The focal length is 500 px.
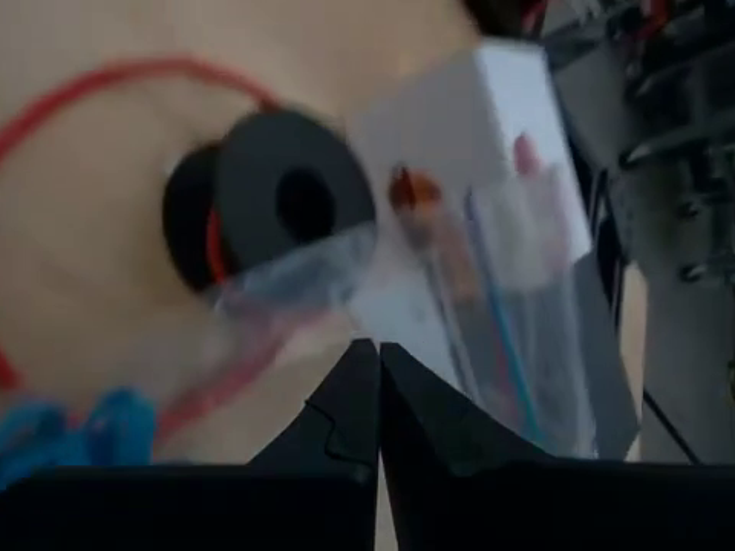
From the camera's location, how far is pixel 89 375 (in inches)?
5.34

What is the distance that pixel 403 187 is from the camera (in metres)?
0.216

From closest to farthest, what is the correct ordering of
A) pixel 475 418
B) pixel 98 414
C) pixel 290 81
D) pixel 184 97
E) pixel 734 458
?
pixel 475 418 → pixel 98 414 → pixel 184 97 → pixel 290 81 → pixel 734 458

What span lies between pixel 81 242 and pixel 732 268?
14.125ft

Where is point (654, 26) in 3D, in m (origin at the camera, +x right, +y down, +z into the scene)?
(1.769, -1.542, 3.221)

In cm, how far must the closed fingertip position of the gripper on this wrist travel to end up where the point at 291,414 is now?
8.8

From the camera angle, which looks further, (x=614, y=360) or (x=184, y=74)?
(x=614, y=360)

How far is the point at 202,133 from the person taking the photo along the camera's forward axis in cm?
17.6

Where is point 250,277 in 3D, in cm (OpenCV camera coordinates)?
(-3.5, 0.1, 14.8)

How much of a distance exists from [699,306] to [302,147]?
4.078m

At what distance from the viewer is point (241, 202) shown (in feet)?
0.471

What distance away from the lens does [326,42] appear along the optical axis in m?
0.233

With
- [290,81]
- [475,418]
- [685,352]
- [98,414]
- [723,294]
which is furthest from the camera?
[723,294]

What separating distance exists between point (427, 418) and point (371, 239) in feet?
0.398

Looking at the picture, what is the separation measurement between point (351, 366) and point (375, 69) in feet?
0.686

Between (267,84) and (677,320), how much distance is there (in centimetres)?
350.7

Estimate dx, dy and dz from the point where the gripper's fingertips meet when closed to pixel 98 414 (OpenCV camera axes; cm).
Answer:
(-7.5, 1.9, 2.0)

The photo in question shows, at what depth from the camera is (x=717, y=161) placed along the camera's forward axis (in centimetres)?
327.6

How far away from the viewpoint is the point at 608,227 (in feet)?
1.348

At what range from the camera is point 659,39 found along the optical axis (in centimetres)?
319.4

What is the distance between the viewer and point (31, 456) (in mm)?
111

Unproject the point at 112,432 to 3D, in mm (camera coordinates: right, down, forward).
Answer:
(-66, 40, 123)

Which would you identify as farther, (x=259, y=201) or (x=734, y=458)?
(x=734, y=458)

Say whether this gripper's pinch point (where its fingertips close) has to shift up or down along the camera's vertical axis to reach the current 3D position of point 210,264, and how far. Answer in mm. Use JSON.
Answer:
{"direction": "up", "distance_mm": 23}

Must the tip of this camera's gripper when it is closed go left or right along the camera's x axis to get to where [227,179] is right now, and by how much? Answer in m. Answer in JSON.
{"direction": "left", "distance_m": 0.042}

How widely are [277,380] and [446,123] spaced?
0.387 feet

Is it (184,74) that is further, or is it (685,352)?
(685,352)
